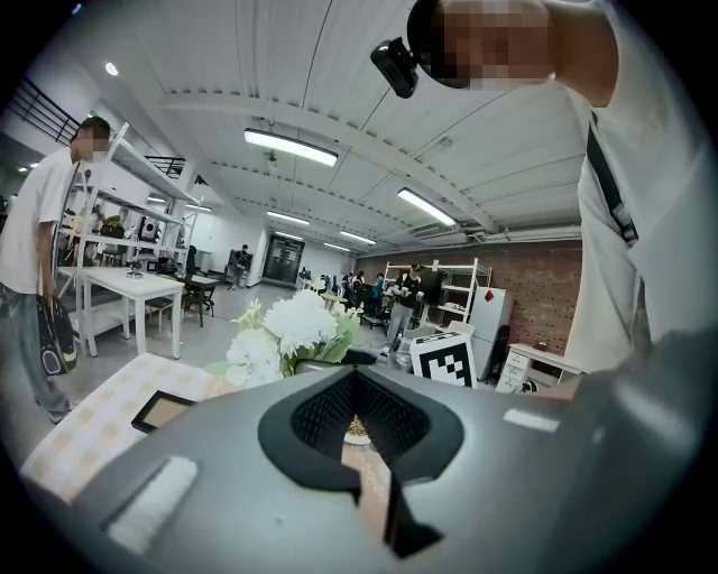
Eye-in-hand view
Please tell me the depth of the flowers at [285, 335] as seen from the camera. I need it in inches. 6.9 inches
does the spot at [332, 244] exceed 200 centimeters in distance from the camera yes
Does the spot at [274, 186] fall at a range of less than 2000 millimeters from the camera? no
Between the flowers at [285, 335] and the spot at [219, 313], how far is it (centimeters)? 362.4 centimeters
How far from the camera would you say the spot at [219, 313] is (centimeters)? 273.4 centimeters
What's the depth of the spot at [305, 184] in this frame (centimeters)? 327.8 centimeters
